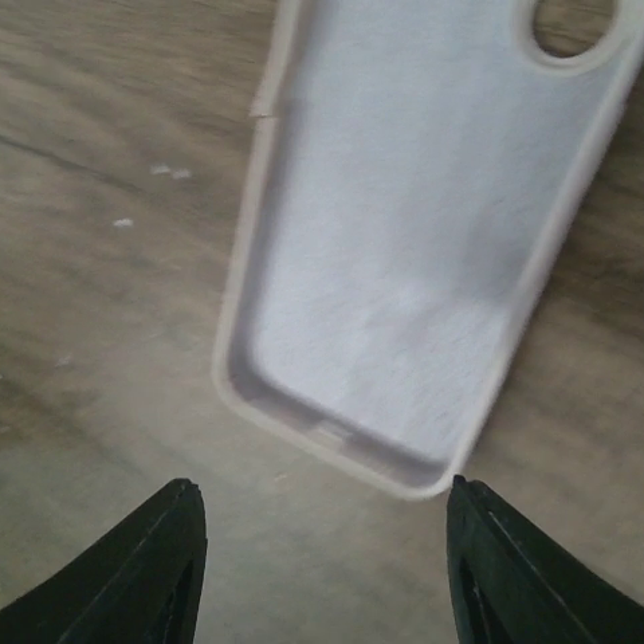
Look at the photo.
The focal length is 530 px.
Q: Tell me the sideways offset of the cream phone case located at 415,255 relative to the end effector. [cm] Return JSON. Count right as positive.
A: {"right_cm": 2.2}
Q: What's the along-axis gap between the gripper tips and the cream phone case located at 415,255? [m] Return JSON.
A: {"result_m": 0.056}
